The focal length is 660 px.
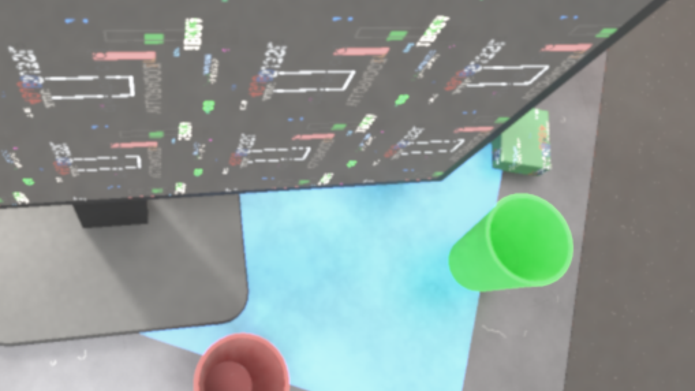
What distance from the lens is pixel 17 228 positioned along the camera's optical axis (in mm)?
541

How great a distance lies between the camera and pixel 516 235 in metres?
0.617

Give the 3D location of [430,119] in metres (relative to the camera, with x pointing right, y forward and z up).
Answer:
(0.049, 0.396, 0.045)

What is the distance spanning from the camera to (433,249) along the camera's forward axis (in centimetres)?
64.4

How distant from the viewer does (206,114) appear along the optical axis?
0.339 m

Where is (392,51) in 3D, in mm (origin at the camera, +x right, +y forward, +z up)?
(21, 303, 66)

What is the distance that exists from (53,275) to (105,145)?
9.03 inches

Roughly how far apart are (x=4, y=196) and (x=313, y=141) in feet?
0.671

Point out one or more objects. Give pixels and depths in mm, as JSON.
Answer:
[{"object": "cup", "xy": [240, 384], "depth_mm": 559}, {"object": "monitor", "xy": [133, 49], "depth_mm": 265}, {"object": "box", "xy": [523, 145], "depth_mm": 675}]

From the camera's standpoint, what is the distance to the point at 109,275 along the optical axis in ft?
1.805

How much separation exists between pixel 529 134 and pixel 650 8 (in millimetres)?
381

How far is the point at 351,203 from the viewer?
63.6cm

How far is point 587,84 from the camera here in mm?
749

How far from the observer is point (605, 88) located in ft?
5.831
